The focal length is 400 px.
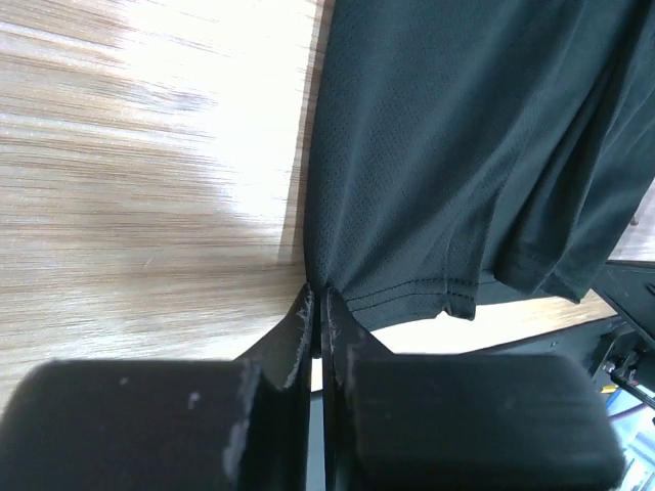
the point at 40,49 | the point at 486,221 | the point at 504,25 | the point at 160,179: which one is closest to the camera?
the point at 40,49

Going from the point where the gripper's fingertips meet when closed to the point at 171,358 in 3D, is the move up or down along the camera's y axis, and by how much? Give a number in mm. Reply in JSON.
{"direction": "down", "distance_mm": 18}

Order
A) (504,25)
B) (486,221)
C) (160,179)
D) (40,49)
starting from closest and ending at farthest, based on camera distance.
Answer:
1. (40,49)
2. (160,179)
3. (504,25)
4. (486,221)

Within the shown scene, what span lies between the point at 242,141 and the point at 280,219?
0.094 ft

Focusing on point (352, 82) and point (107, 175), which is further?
point (352, 82)

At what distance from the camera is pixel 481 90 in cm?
15.4

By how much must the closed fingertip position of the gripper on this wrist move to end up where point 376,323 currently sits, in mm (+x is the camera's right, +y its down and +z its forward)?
(24, 15, 26)

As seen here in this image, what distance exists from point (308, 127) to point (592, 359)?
378 mm

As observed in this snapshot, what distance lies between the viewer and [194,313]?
12.9cm

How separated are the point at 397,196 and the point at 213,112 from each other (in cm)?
7.5

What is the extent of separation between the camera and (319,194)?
0.131 meters

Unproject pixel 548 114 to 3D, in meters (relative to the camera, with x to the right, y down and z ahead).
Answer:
(0.100, -0.061, 0.181)

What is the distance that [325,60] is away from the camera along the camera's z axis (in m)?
0.116

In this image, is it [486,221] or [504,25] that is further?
[486,221]

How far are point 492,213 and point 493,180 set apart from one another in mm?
16

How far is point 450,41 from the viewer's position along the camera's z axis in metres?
0.138

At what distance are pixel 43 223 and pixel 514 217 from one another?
194 mm

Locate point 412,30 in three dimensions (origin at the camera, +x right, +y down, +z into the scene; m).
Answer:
(0.027, -0.070, 0.128)

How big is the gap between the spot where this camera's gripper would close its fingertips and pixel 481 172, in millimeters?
84

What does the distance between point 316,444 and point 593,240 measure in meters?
0.202

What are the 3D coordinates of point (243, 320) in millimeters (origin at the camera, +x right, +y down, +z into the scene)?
(-30, 25, 140)

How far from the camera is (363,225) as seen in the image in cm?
14.7

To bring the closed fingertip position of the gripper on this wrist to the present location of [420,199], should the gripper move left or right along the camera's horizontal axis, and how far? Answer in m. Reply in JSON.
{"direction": "right", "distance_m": 0.039}

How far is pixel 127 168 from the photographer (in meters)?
0.101

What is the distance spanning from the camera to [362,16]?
0.379ft

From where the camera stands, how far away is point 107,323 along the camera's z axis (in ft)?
0.378

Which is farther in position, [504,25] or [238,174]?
[504,25]
